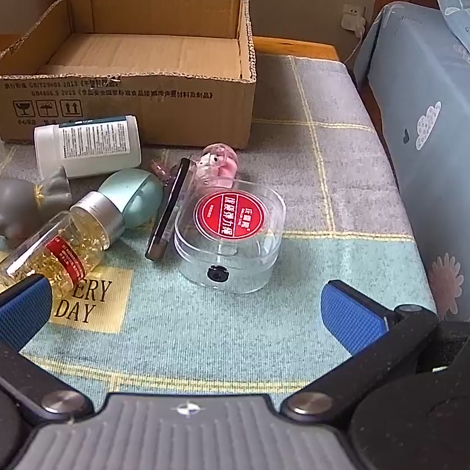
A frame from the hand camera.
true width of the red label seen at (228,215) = 5 centimetres
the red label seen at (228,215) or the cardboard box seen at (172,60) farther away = The cardboard box
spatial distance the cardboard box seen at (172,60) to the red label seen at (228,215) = 28 centimetres
